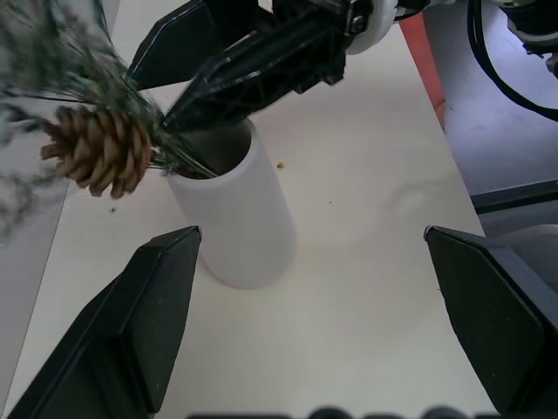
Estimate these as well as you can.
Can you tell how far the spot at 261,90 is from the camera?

Around 127 millimetres.

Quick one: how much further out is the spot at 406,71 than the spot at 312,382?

Around 140 millimetres.

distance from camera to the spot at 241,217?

Around 212 millimetres.

